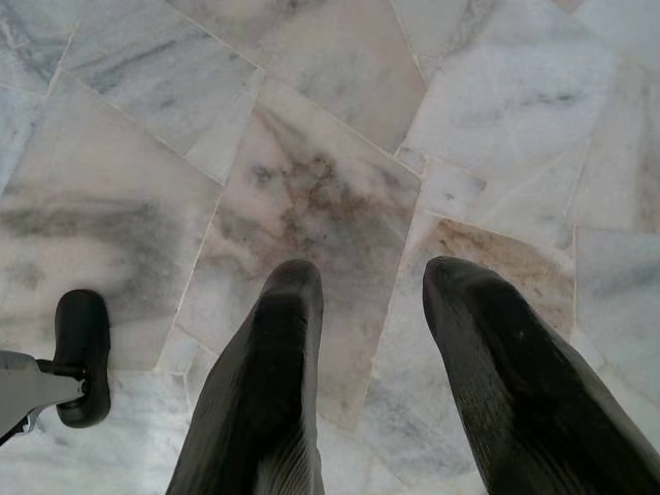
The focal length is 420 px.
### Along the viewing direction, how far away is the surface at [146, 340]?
roughly 25.4 inches

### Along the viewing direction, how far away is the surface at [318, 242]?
roughly 27.2 inches

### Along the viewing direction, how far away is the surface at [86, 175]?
roughly 26.2 inches

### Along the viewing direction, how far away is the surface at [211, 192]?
roughly 26.9 inches

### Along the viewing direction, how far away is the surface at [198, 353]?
roughly 25.6 inches

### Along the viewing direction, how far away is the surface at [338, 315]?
roughly 26.7 inches

